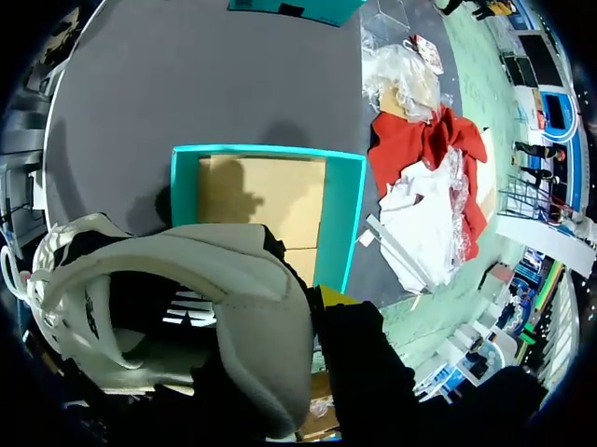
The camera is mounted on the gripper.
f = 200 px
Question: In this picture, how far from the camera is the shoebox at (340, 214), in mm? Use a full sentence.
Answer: The shoebox at (340, 214) is at a depth of 375 millimeters.

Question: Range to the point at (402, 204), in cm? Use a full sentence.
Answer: From where the picture was taken, the point at (402, 204) is about 145.8 centimeters away.

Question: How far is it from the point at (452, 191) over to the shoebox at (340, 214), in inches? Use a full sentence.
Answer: The shoebox at (340, 214) lies at a distance from the point at (452, 191) of about 70.4 inches.

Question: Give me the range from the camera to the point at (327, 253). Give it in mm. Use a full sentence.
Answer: The z-distance from the camera to the point at (327, 253) is 424 millimeters.

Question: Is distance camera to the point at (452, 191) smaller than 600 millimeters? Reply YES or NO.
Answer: NO

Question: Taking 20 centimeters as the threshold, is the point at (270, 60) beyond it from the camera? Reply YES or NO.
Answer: YES

